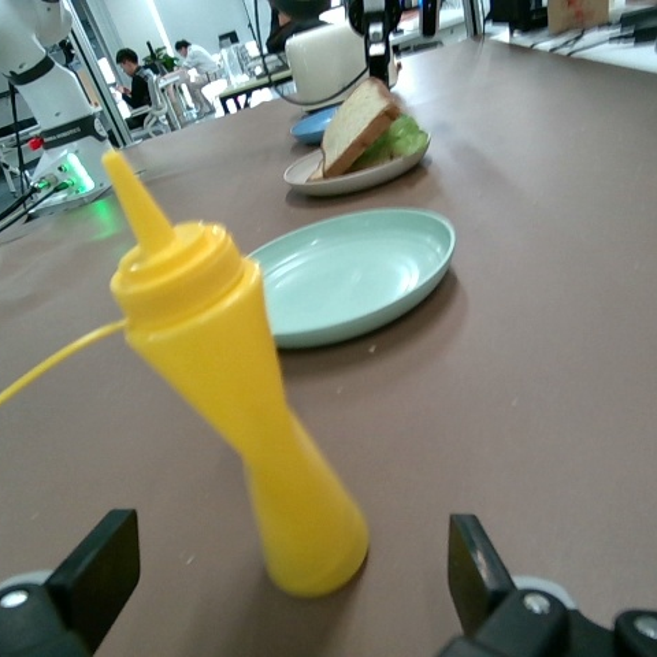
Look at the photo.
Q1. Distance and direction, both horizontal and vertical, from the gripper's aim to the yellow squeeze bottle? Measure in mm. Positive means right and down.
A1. -13, -49

